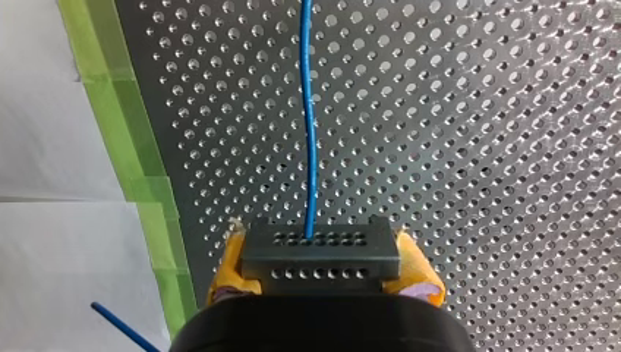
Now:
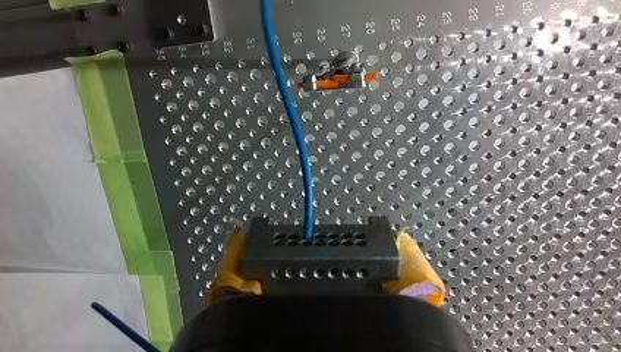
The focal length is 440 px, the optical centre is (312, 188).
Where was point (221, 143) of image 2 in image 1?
[214, 57]
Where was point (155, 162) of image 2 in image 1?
[144, 80]
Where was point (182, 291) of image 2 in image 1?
[182, 218]
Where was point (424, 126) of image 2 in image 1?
[435, 33]
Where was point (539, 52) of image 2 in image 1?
out of view
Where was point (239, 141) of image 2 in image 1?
[233, 55]
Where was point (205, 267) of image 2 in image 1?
[204, 193]
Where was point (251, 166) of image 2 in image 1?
[247, 83]
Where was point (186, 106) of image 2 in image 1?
[174, 15]
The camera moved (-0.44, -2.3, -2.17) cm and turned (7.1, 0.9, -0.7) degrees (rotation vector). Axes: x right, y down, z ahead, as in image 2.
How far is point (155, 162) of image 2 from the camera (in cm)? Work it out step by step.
Same point in image 1: (144, 80)
Lens distortion: small
Corrected for the turn = (144, 80) rotated by (-7.1, -0.9, 0.7) degrees = (141, 134)
Shift in y = 134 - 162 = -28 px
Pixels from centre = 134 - 188 = -54 px
Depth = (focal length * move down - pixels from centre * move ahead) / shift = (440 * (-2.3) - (-54) * (-2.17)) / (-28) = (-1012 - 117.18) / (-28) = -1129.18 / (-28) = 40.3 cm
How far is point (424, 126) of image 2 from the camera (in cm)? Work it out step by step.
Same point in image 1: (435, 33)
Lens distortion: small
Corrected for the turn = (435, 33) rotated by (-7.1, -0.9, 0.7) degrees = (425, 94)
Shift in y = 94 - 126 = -32 px
Pixels from centre = 94 - 188 = -94 px
Depth = (focal length * move down - pixels from centre * move ahead) / shift = (440 * (-2.3) - (-94) * (-2.17)) / (-32) = (-1012 - 203.98) / (-32) = -1215.98 / (-32) = 38.0 cm
